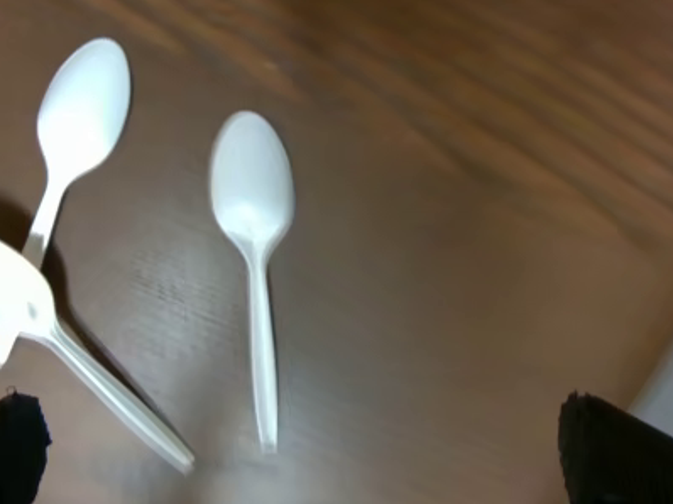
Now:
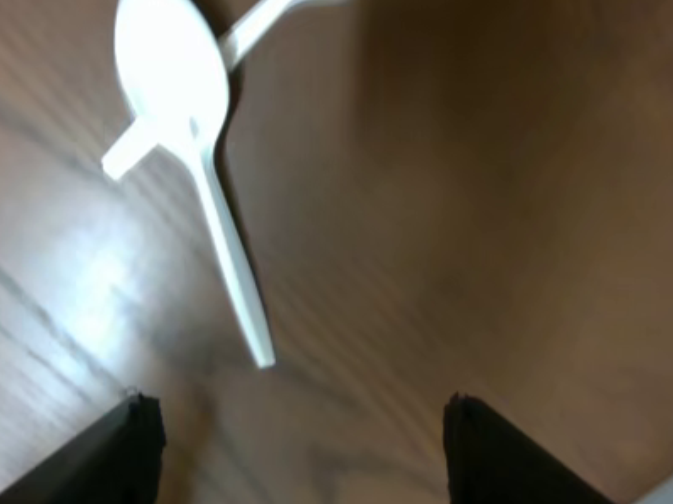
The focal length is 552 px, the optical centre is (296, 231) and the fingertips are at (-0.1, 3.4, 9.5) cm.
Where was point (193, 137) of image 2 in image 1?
[34, 319]
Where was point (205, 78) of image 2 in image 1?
[20, 276]
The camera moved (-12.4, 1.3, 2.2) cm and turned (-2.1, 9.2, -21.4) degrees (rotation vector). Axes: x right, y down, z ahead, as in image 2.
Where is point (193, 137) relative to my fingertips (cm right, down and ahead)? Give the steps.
Match in image 1: (34, 319)
Lens distortion: small
Corrected for the turn = (34, 319) rotated by (2.1, -9.2, 21.4) degrees = (-94, 178)
Parallax in x = -94 - 193 = -287 px
Pixels from centre = -94 - 296 = -390 px
Depth = (focal length * move right - pixels from centre * move ahead) / parallax = (552 * (-12.4) - (-390) * 2.2) / (-287) = (-6844.8 - (-858)) / (-287) = -5986.8 / (-287) = 20.9 cm
Right of the camera = (x - centre x) * depth / focal length = (193 - 296) * 20.9 / 552 = -3.9 cm
Down from the camera = (y - centre y) * depth / focal length = (137 - 231) * 20.9 / 552 = -3.6 cm
Offset = (right, down, depth) - fingertips = (-3.9, -3.6, 20.9) - (-0.1, 3.4, 9.5) = (-3.8, -7.0, 11.4) cm
Between the fingers? no
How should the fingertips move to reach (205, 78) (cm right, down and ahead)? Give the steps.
Match in image 1: (20, 276)
Lens distortion: small
Corrected for the turn = (20, 276) rotated by (2.1, -9.2, 21.4) degrees = (-93, 128)
Parallax in x = -93 - 205 = -298 px
Pixels from centre = -93 - 296 = -389 px
Depth = (focal length * move right - pixels from centre * move ahead) / parallax = (552 * (-12.4) - (-389) * 2.2) / (-298) = (-6844.8 - (-855.8)) / (-298) = -5989 / (-298) = 20.1 cm
Right of the camera = (x - centre x) * depth / focal length = (205 - 296) * 20.1 / 552 = -3.3 cm
Down from the camera = (y - centre y) * depth / focal length = (78 - 231) * 20.1 / 552 = -5.6 cm
Offset = (right, down, depth) - fingertips = (-3.3, -5.6, 20.1) - (-0.1, 3.4, 9.5) = (-3.2, -9.0, 10.6) cm
Between the fingers? no
